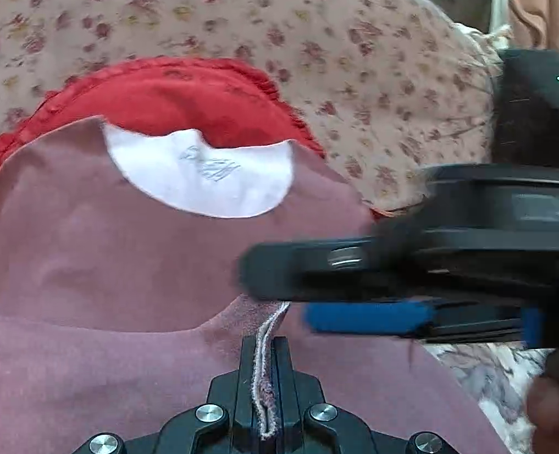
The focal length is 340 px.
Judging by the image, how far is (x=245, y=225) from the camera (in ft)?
0.856

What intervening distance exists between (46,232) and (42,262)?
0.076ft

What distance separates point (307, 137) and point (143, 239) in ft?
0.784

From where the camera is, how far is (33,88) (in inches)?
12.12

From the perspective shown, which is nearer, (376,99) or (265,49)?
(265,49)

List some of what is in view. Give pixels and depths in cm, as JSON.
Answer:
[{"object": "red frilled cushion", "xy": [178, 95], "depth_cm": 29.6}]

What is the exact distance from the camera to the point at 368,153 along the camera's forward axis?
520 mm

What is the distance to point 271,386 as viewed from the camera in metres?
0.091

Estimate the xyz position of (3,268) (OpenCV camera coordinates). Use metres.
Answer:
(-0.190, 0.022, 0.176)

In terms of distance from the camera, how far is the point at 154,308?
0.651 ft

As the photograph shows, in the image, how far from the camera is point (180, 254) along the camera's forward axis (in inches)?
8.82

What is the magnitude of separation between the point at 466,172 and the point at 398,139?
0.555 meters

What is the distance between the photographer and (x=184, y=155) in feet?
0.863

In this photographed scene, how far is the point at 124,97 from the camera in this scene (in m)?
0.276

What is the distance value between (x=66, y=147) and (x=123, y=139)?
5.0cm

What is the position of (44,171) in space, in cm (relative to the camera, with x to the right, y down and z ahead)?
(-17.3, -4.7, 20.7)

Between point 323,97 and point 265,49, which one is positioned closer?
point 265,49
